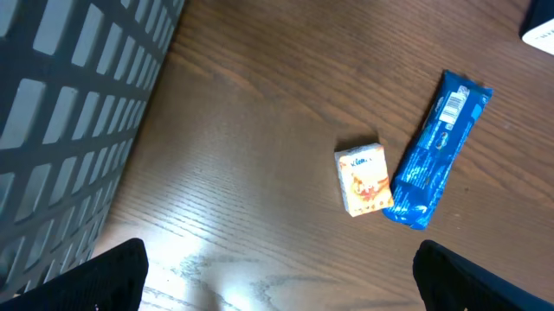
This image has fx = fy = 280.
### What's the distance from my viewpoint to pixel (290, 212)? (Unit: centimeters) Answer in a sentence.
From the lens, pixel (290, 212) is about 33.9 cm away.

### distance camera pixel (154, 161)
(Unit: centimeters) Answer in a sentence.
From the lens, pixel (154, 161) is about 31.2 cm away.

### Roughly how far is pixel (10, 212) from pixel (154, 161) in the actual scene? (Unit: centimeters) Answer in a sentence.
The straight-line distance between pixel (10, 212) and pixel (154, 161) is 20.2 cm.

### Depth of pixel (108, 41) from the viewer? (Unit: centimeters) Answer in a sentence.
The distance from the camera to pixel (108, 41) is 13.8 cm.

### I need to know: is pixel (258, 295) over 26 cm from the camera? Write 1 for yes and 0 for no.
1

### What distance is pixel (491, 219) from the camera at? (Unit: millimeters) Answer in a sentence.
Looking through the camera, pixel (491, 219) is about 376 mm away.

